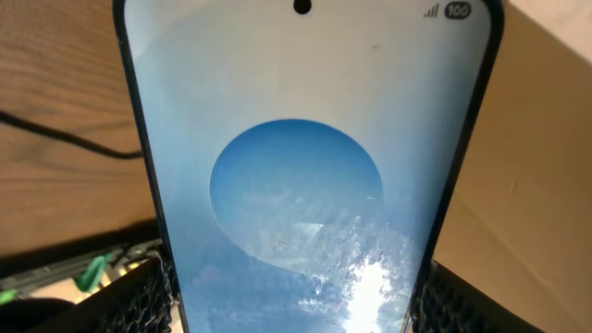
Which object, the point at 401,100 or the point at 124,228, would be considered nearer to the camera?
the point at 401,100

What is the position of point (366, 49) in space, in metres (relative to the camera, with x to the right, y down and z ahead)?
(0.014, -0.024, 0.060)

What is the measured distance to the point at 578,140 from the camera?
27.12 inches

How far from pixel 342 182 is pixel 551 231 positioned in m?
0.89

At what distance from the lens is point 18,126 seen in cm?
19.2

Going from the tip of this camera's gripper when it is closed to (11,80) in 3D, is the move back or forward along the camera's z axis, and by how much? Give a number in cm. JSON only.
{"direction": "forward", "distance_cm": 7.3}

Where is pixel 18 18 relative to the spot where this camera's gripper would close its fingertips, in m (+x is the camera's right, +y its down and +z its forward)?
(-0.138, -0.108, 0.053)

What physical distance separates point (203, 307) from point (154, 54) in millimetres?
76

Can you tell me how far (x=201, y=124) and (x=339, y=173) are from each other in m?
0.04

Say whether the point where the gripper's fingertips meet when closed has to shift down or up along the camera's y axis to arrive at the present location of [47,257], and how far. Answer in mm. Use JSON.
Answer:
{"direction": "down", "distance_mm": 67}

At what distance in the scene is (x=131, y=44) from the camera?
0.204ft

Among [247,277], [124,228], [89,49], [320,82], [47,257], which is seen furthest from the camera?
[124,228]

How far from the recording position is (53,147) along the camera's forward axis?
0.22 metres

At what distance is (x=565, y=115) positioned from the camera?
0.70 m

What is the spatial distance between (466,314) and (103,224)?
1.332ft

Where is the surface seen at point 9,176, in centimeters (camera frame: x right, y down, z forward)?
(-21.0, 0.7, 21.7)

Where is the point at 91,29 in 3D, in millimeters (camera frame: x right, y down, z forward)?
(-121, -80, 174)

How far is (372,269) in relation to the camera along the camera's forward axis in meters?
0.09

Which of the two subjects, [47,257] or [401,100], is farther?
[47,257]

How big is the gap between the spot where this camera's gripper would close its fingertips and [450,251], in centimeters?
85.6

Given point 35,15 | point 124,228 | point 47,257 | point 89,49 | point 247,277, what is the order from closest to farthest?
point 247,277 → point 35,15 → point 89,49 → point 47,257 → point 124,228

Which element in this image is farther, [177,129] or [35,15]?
[35,15]

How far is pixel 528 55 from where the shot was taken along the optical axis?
73.1 cm

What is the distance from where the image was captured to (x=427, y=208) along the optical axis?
0.248 feet

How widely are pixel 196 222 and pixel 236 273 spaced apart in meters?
0.02

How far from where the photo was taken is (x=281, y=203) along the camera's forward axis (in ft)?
0.25

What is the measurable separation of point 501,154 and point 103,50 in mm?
858
